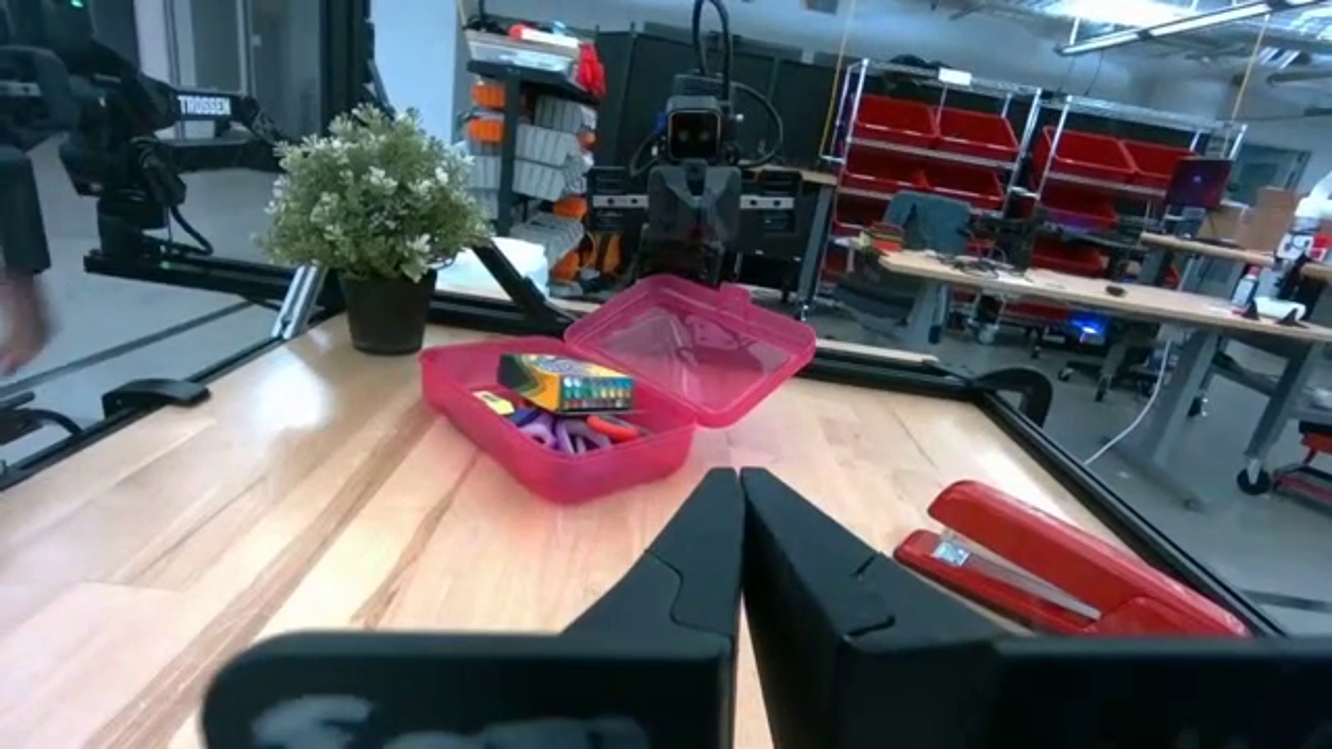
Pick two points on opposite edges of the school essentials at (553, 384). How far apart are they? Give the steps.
Actual span ≈ 11.3 cm
Opposite edges: (499, 378), (633, 394)
Span in the image = √((633 - 499)² + (394 - 378)²) = 135 px
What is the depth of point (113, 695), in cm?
26.0
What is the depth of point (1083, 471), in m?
0.583
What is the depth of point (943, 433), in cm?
66.3
